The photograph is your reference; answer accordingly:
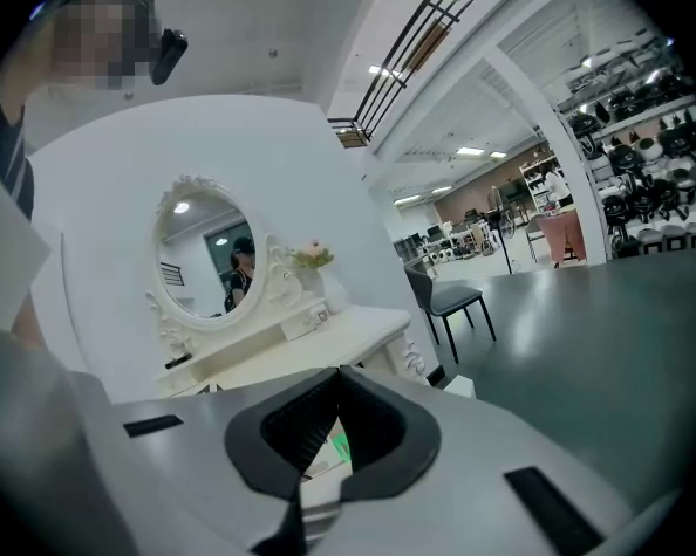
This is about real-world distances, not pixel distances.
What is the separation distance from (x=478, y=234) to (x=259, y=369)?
495.6cm

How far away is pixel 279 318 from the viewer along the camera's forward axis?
566 millimetres

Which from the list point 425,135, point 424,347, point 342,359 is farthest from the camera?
point 425,135

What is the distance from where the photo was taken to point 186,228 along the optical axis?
591 mm

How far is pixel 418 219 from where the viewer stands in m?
4.729

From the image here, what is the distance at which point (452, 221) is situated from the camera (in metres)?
4.631

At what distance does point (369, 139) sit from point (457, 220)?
3285mm

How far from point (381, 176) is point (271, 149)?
3092 mm

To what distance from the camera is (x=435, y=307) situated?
1.088 metres

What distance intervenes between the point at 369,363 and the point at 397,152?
330.4 centimetres

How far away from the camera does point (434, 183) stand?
4432 millimetres

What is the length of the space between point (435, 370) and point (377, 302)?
0.627 meters

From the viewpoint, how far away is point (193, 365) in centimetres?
45.9

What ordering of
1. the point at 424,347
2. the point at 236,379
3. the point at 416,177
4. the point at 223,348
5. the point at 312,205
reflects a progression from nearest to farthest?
the point at 236,379 < the point at 223,348 < the point at 312,205 < the point at 424,347 < the point at 416,177

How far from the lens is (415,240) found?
4.576m

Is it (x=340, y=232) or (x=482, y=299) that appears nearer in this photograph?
(x=340, y=232)

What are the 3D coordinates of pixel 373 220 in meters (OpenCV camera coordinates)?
(0.135, -0.306, 0.918)

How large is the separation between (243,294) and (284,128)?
0.929 m

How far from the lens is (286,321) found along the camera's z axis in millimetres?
571

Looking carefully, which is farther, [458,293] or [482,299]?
[458,293]

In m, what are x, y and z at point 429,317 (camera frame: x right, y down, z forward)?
(0.670, 0.325, 1.374)

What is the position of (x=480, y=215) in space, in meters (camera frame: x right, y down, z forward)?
(3.414, -1.595, 3.854)

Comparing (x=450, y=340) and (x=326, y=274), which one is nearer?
(x=326, y=274)
